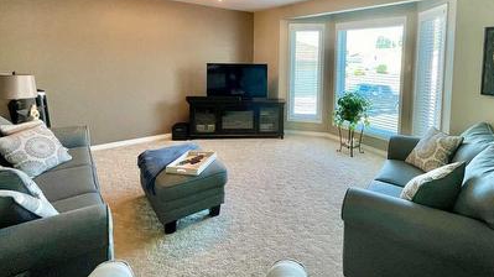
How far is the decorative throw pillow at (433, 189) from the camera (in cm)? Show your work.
Endpoints: (403, 186), (461, 186)
Real size ≈ 31.0 cm
Apparent size = 461 - 403 = 58 px
Focal length ≈ 300 px
Distance = focal length * real size / apparent size = 300 * 31.0 / 58 = 160.3 cm
